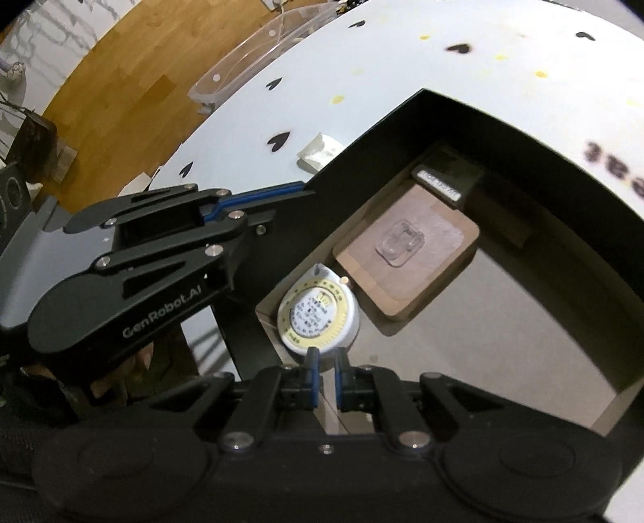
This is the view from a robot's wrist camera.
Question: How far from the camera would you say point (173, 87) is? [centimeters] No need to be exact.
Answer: 81 centimeters

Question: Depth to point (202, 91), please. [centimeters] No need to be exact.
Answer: 64 centimeters

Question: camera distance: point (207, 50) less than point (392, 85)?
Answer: Nope

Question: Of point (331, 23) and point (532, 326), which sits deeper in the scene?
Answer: Point (331, 23)

